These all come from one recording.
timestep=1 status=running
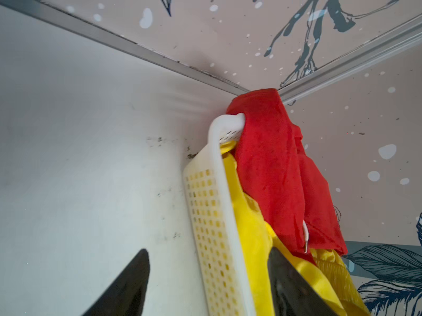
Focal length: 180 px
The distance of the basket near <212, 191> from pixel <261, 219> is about 6.7 centimetres.
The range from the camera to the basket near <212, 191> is 19.0 centimetres.
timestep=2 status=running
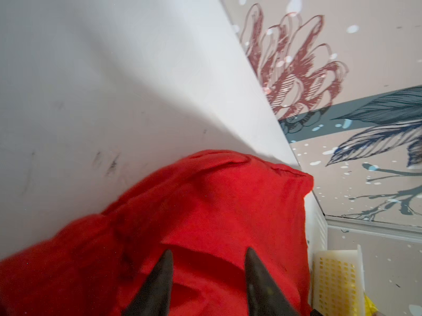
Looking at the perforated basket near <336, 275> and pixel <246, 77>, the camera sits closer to pixel <246, 77>.
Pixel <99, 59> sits 10.4 centimetres from the camera.
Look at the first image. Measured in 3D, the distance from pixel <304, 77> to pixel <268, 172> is 41.2 centimetres.
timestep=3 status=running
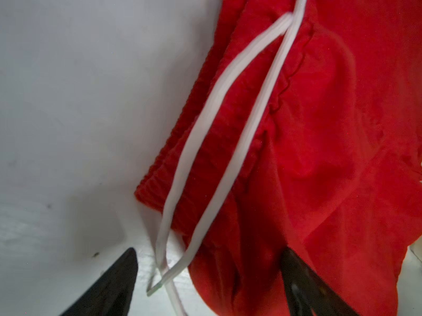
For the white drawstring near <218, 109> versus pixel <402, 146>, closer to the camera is the white drawstring near <218, 109>.
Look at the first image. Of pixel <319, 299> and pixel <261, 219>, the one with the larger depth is pixel <261, 219>.
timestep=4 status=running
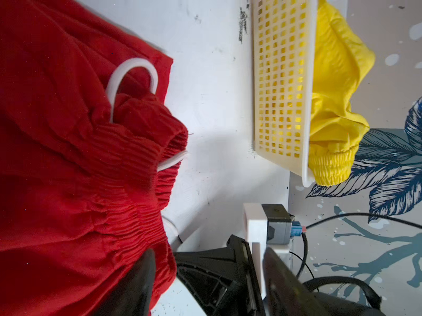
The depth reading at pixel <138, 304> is 6.4 centimetres.
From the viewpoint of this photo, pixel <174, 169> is 16.1 centimetres away.
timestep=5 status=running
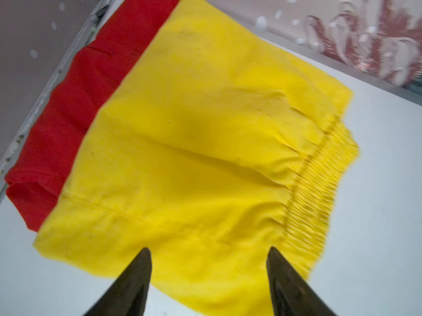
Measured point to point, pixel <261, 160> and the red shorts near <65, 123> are 21.3 centimetres apart.
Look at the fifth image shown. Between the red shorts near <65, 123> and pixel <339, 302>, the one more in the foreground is the red shorts near <65, 123>.
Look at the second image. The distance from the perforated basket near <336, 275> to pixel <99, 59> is 62.4 centimetres.
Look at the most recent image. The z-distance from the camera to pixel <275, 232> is 16.9 centimetres.
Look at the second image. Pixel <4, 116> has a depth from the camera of 7.4 centimetres.
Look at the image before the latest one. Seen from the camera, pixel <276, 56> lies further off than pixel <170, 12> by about 8.6 centimetres.
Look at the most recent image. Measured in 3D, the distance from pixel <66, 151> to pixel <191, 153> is 13.3 centimetres.
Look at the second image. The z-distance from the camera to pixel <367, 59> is 26.5 centimetres.
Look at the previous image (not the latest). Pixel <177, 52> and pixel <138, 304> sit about 20.8 centimetres from each other.
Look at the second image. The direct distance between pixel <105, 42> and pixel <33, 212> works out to 9.5 centimetres.
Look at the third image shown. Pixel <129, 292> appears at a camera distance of 8.6 centimetres.
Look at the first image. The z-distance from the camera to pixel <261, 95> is 24.9 centimetres.
